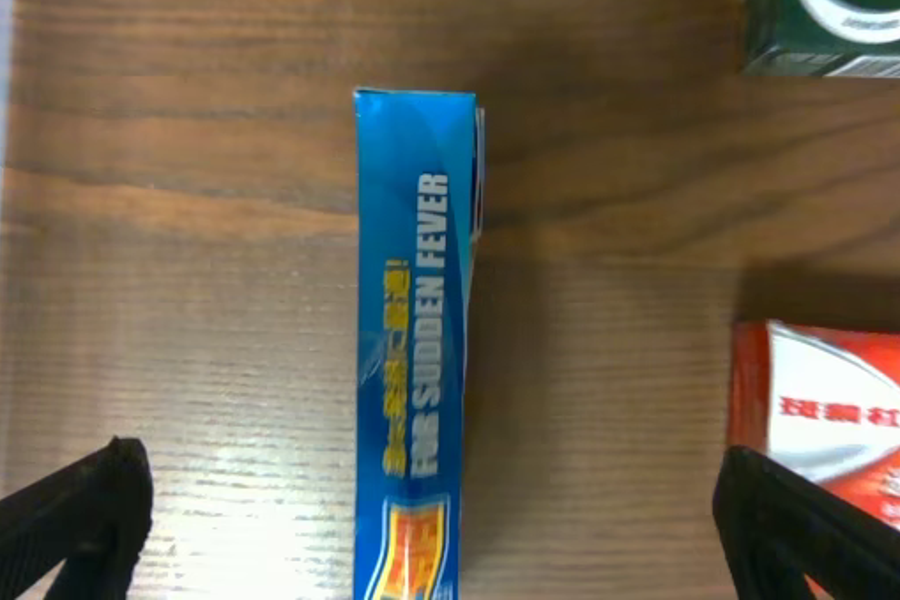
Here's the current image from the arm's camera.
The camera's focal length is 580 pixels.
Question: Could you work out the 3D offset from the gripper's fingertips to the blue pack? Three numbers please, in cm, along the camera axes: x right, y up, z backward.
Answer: -0.2, 6.5, -1.9

